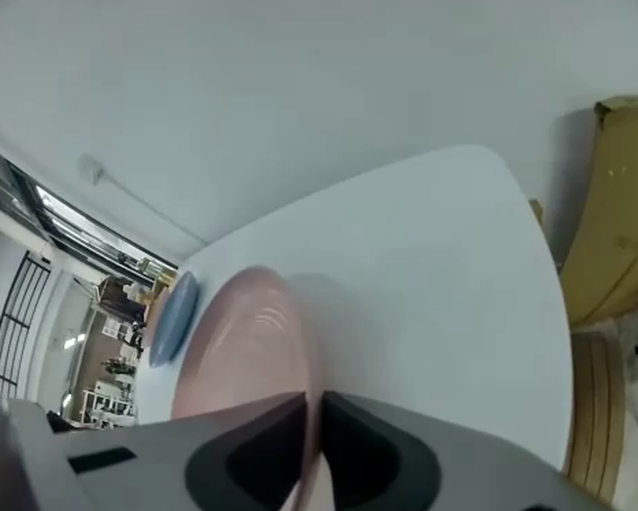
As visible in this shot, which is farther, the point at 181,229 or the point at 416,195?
the point at 181,229

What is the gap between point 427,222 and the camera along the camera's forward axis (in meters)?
0.16

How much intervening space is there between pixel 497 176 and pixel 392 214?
0.10m

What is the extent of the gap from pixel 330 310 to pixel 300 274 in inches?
2.68

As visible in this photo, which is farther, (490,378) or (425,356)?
(425,356)

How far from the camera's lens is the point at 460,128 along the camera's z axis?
0.18 meters

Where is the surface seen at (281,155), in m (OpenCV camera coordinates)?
(-0.070, -0.189, 0.375)

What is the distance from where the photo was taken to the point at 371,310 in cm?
14.9

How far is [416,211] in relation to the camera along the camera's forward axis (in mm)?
173

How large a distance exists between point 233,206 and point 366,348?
0.53 metres

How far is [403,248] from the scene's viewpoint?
0.530 ft

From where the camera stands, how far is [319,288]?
7.73 inches

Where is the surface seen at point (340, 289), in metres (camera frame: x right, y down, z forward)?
(0.019, 0.030, 0.179)

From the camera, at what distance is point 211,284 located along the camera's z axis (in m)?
0.41

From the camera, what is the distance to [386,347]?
125mm

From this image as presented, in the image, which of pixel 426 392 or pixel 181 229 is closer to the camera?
pixel 426 392

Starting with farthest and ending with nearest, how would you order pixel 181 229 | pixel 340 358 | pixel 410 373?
pixel 181 229 > pixel 340 358 > pixel 410 373

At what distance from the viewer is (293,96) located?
0.897 ft

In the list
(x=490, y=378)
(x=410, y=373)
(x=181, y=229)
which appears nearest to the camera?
(x=490, y=378)

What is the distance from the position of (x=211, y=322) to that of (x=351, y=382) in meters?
0.17

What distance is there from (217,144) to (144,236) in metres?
0.74

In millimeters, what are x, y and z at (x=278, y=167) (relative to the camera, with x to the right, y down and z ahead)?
(-80, -176, 403)

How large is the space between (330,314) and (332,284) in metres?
0.03
